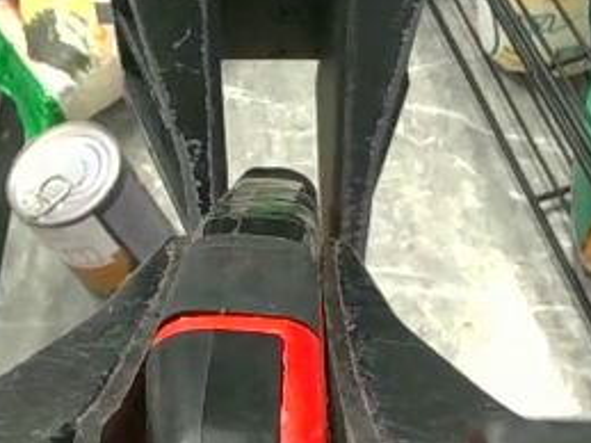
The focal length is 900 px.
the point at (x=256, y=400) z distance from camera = 3.6 inches.
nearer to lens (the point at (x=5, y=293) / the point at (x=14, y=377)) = The point at (x=14, y=377).
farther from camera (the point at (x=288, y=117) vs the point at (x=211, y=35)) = The point at (x=288, y=117).
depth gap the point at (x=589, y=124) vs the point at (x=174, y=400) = 14.3 inches.
